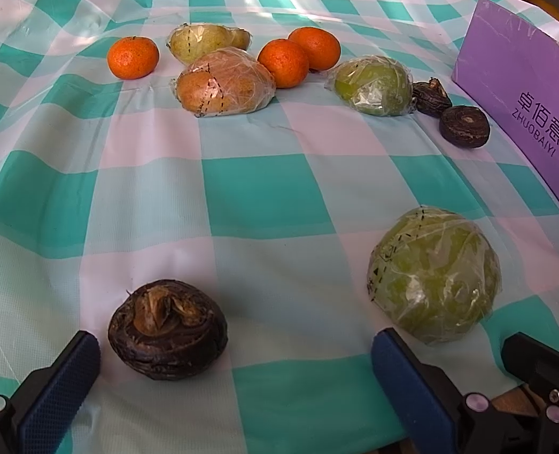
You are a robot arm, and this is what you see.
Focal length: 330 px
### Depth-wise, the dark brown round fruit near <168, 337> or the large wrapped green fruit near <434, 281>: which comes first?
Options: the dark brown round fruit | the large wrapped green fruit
the dark brown round fruit

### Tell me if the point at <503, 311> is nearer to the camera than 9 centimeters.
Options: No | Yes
No

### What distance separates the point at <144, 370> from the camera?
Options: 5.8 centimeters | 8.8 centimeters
8.8 centimeters

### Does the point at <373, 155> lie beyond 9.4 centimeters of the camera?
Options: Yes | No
Yes

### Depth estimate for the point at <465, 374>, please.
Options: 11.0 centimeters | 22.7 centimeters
11.0 centimeters

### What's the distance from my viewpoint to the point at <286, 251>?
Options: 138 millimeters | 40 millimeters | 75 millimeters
138 millimeters

